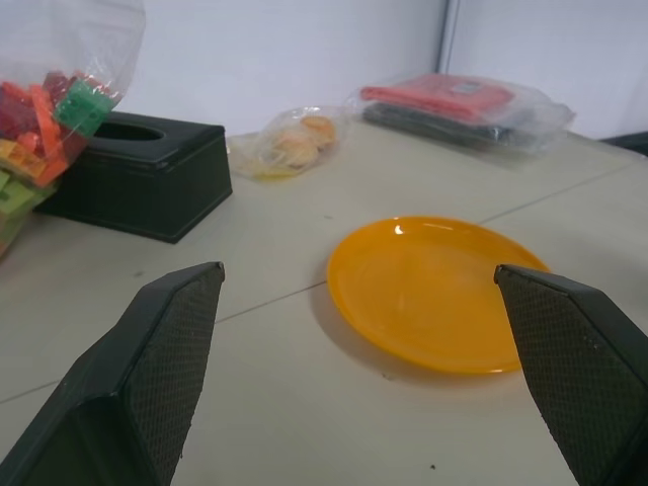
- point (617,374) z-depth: 6.2 centimetres
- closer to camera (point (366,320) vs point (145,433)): Point (145,433)
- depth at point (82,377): 5.9 centimetres
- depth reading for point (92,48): 35.2 centimetres
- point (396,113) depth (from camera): 68.1 centimetres
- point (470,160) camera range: 59.5 centimetres
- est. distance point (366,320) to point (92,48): 33.8 centimetres
